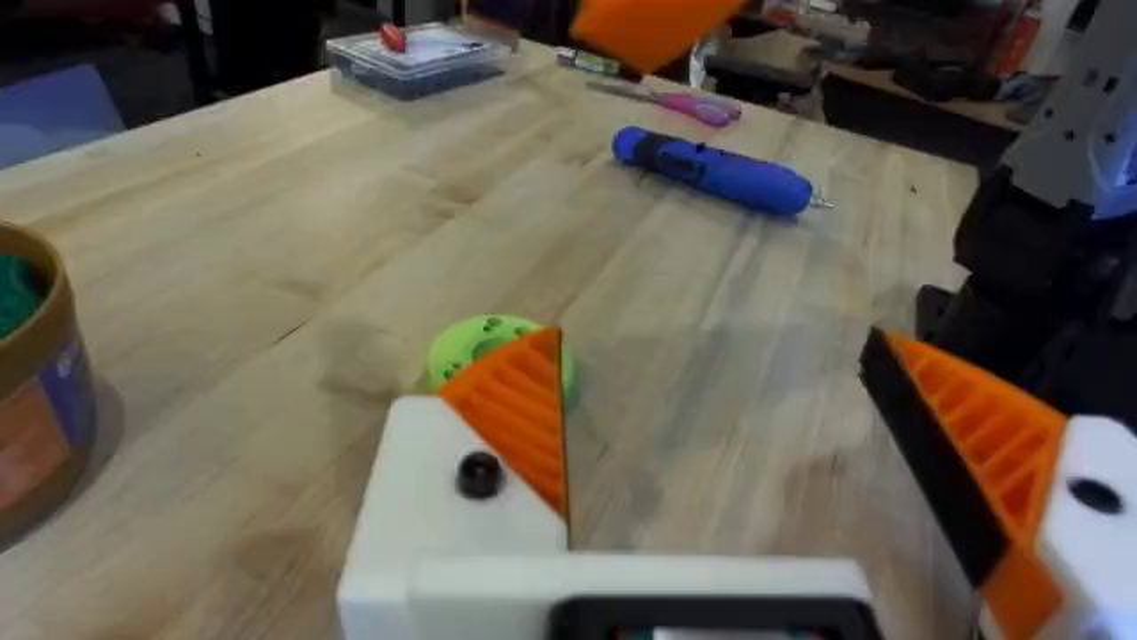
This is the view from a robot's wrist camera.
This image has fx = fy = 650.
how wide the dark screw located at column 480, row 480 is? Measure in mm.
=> Approx. 11 mm.
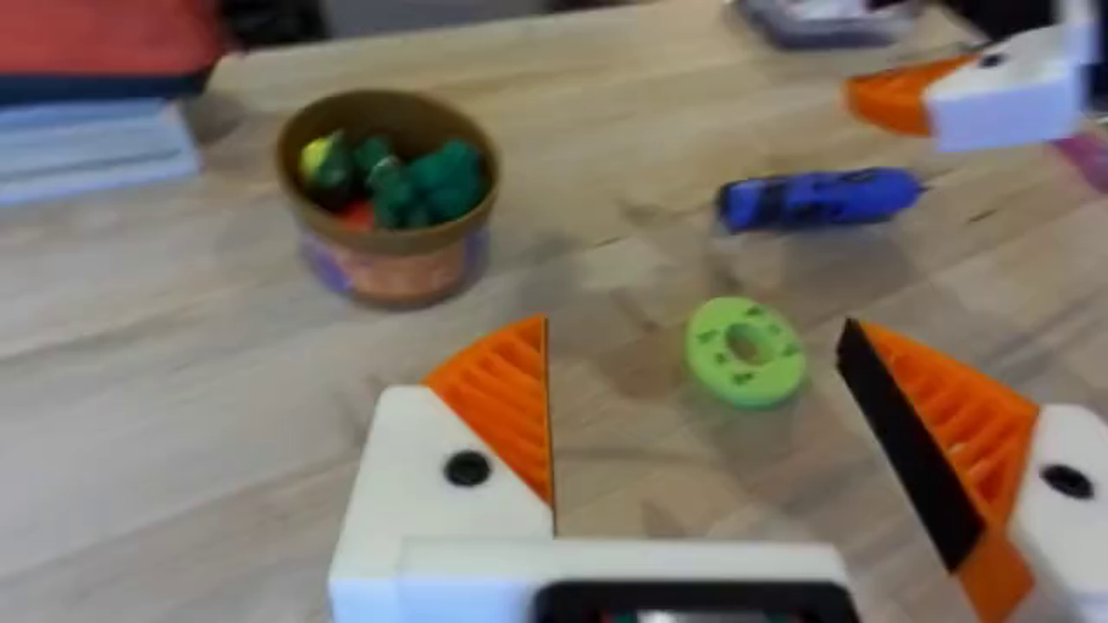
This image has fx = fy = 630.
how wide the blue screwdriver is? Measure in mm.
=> Approx. 47 mm.
